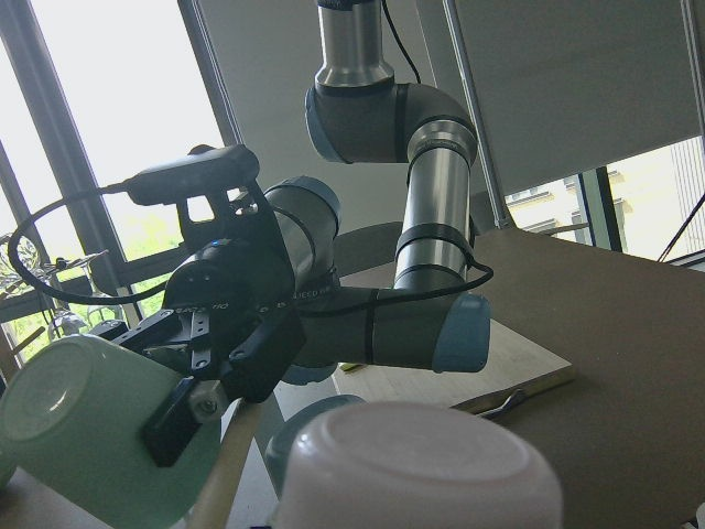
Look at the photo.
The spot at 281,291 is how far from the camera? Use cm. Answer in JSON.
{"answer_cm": 31.9}
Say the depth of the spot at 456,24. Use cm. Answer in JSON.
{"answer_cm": 146.3}
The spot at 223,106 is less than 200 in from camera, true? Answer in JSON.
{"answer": true}
